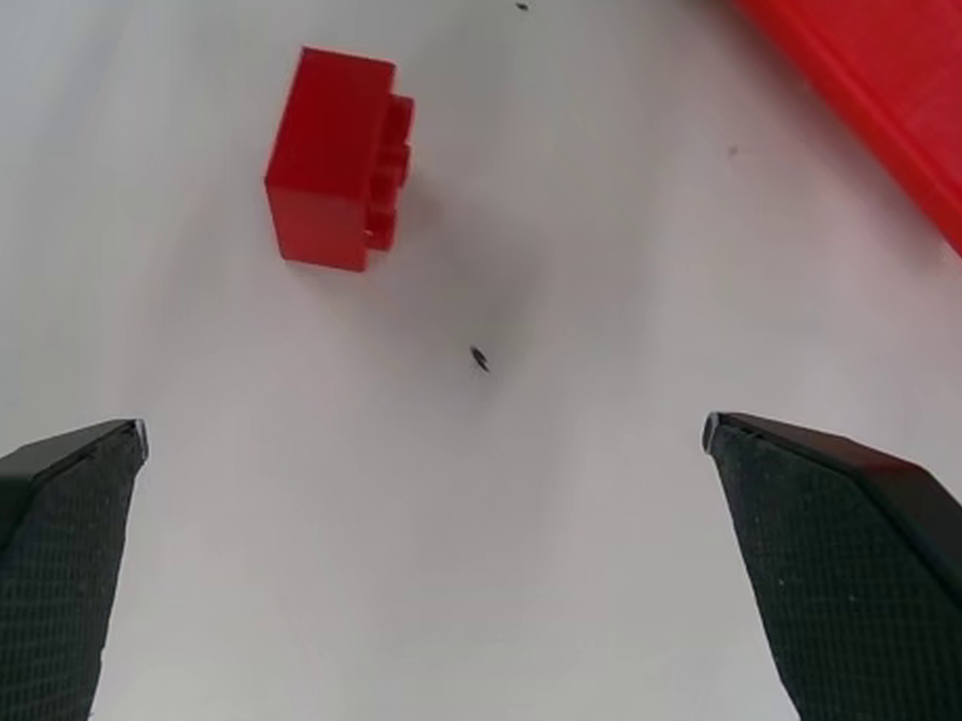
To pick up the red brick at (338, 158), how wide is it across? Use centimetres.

~2.6 cm

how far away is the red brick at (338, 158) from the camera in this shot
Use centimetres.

~15.4 cm

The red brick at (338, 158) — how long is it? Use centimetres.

~4.4 cm

